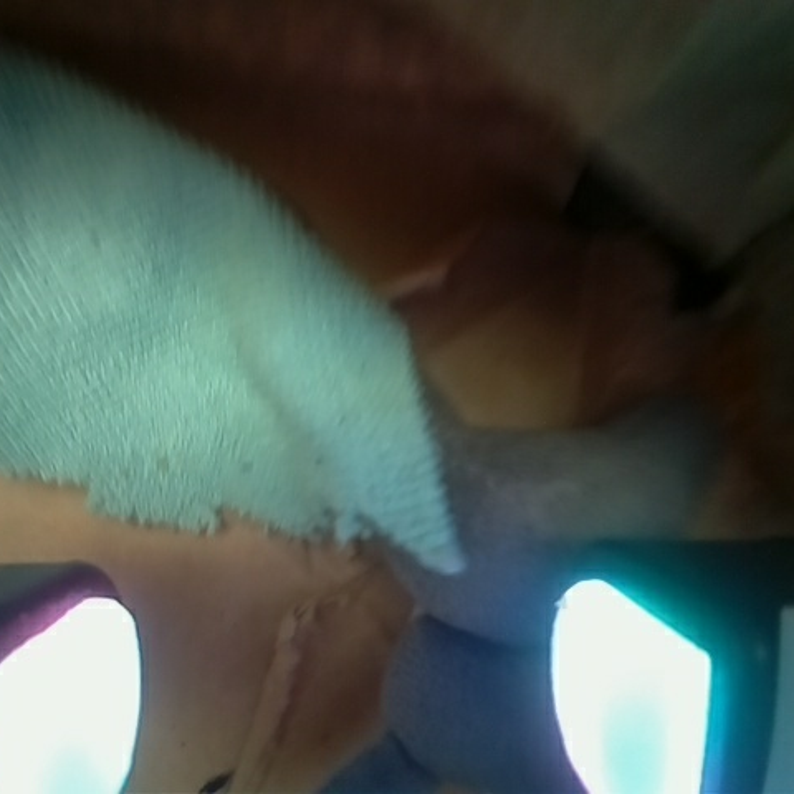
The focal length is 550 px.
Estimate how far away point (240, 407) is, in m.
0.100
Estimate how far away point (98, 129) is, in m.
0.089
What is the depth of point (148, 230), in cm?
9.2
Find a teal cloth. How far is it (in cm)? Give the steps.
Location: (70, 298)
Opposite edges: (74, 483), (188, 139)
Apparent size = √((188 − 74)² + (483 − 139)²) = 362 px
True size ≈ 6.5 cm
Distance from the camera = focal length × true size / apparent size = 550 × 6.5 / 362 = 9.9 cm
